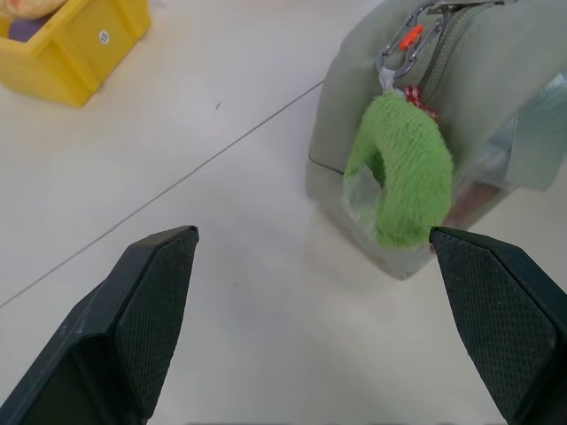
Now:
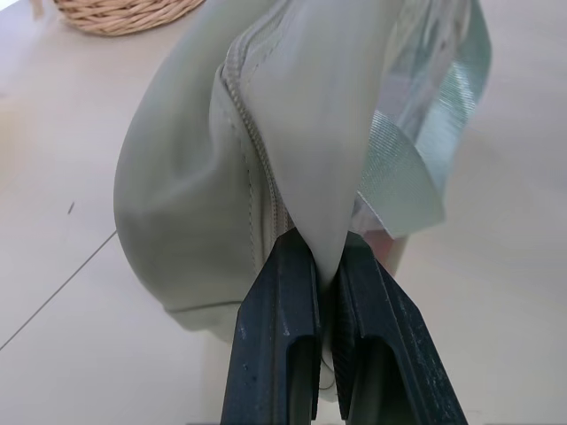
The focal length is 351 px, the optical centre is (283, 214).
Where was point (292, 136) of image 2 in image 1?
[493, 49]
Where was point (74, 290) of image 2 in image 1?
[219, 166]
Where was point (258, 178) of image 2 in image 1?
[452, 76]
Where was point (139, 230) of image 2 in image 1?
[354, 99]
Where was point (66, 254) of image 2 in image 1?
[213, 139]
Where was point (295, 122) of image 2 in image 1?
[497, 40]
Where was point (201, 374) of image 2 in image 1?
[313, 241]
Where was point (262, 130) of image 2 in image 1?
[470, 44]
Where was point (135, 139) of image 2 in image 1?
[368, 39]
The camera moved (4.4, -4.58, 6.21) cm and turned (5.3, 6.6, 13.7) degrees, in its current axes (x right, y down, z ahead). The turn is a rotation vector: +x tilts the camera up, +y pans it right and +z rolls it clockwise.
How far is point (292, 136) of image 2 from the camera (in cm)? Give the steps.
In image 1: (493, 49)
Lens distortion: small
Without the rotation = (493, 49) rotated by (-5.3, -6.6, -13.7) degrees = (398, 58)
Shift in x = 398 − 292 = 106 px
Pixels from centre = 398 − 283 = 115 px
Depth = (focal length × move right − pixels from centre × move ahead) ÷ shift = (351 × 4.4 − 115 × 6.21) ÷ 106 = (1544.4 − 714.15) ÷ 106 = 830.25 ÷ 106 = 7.8 cm
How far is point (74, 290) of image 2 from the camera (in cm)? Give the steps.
In image 1: (219, 166)
Lens distortion: small
Without the rotation = (219, 166) rotated by (-5.3, -6.6, -13.7) degrees = (171, 219)
Shift in x = 171 − 74 = 97 px
Pixels from centre = 171 − 283 = -112 px
Depth = (focal length × move right − pixels from centre × move ahead) ÷ shift = (351 × 4.4 − (-112) × 6.21) ÷ 97 = (1544.4 − (-695.52)) ÷ 97 = 2239.92 ÷ 97 = 23.1 cm
